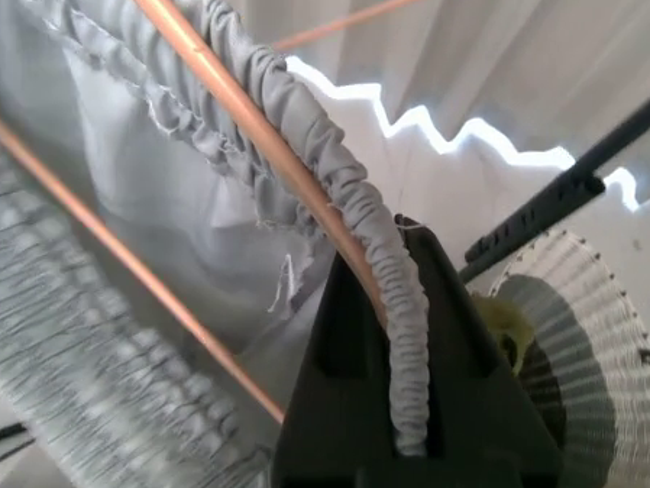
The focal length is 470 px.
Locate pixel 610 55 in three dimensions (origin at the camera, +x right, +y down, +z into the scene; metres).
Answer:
(0.637, -0.421, 1.009)

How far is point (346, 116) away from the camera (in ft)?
4.353

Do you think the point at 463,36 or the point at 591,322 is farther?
the point at 463,36

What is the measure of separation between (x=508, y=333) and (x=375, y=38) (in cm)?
85.0

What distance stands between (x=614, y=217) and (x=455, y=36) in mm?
736

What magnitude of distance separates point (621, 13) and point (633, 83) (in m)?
0.206

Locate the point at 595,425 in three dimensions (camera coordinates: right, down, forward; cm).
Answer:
(52.3, 35.0, 87.2)

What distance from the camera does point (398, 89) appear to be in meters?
1.237

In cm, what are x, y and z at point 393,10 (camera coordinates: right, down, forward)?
(15.9, -54.3, 108.0)

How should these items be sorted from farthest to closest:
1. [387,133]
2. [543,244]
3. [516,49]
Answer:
[387,133]
[516,49]
[543,244]

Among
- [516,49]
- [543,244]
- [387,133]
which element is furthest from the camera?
[387,133]

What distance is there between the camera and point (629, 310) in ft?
2.461

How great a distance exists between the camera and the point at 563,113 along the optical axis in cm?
120.0

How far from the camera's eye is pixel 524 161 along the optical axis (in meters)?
1.355

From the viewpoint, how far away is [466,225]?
4.153 ft

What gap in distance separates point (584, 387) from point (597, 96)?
0.703 metres

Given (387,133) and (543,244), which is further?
(387,133)

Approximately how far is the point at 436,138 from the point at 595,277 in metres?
0.674

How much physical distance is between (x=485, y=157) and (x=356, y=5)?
0.562 m

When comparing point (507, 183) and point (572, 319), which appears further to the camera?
point (507, 183)

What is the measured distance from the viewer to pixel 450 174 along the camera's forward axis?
1.310m

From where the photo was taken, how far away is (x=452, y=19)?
1.033 m

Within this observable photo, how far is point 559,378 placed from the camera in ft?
3.216
